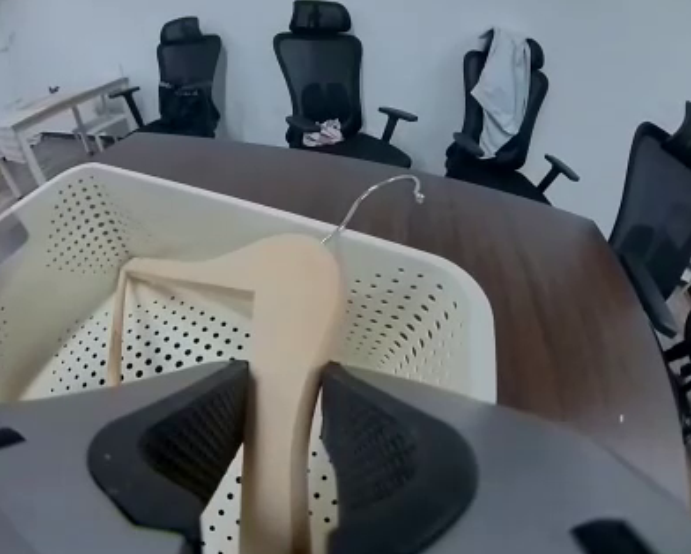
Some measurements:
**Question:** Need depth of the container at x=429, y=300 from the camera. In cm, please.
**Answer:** approx. 16.4 cm

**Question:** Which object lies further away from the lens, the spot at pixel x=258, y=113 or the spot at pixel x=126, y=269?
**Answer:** the spot at pixel x=258, y=113

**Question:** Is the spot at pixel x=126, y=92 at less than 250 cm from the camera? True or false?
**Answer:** true

